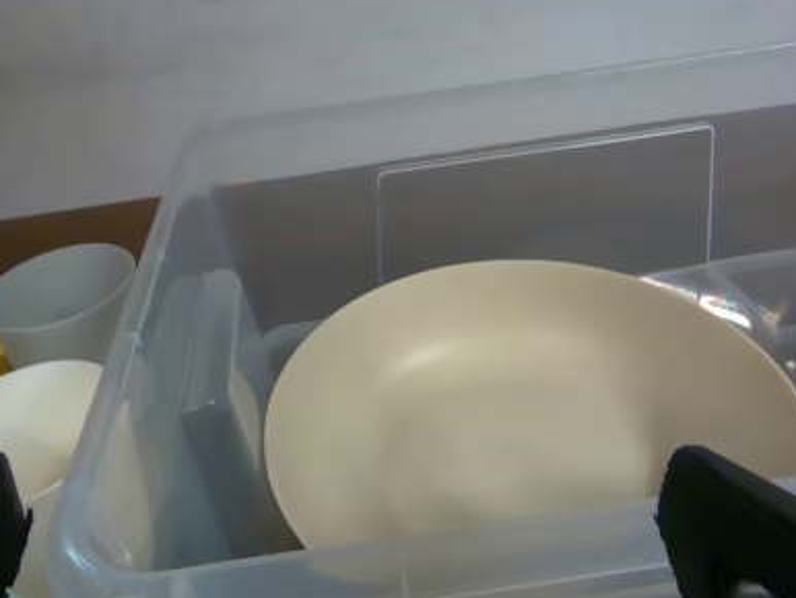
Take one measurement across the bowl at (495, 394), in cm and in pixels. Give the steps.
Real span ≈ 19.5 cm
Edges: (267, 425), (763, 352)
Apparent span = sqrt((763 - 267)^2 + (425 - 352)^2) = 501 px
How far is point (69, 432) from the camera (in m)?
0.279
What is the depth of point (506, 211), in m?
0.377
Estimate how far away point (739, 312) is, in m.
0.374
